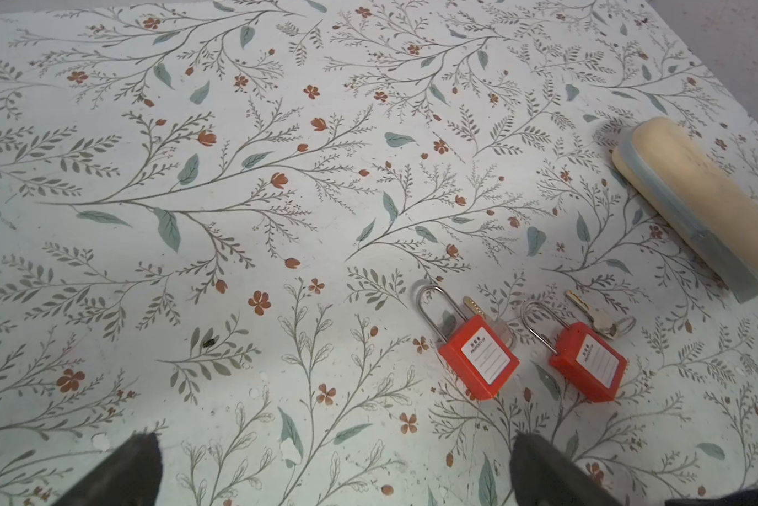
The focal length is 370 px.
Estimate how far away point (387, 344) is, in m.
0.287
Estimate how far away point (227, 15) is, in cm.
40.1
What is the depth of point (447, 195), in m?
0.358
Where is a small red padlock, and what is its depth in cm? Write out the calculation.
Location: (585, 359)
Edge pixels: (554, 367), (590, 328)
Apparent size = sqrt((590 - 554)^2 + (367 - 328)^2) = 53 px
Physical size: about 4.3 cm
Depth = focal length * physical size / apparent size = 370 * 4.3 / 53 = 30.0 cm
